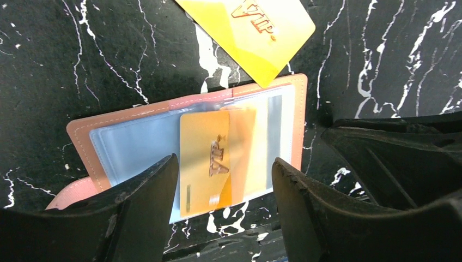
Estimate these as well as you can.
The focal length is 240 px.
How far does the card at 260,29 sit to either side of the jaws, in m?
right: 0.023 m

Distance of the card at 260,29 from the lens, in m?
0.146 m

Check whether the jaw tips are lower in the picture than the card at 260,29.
yes

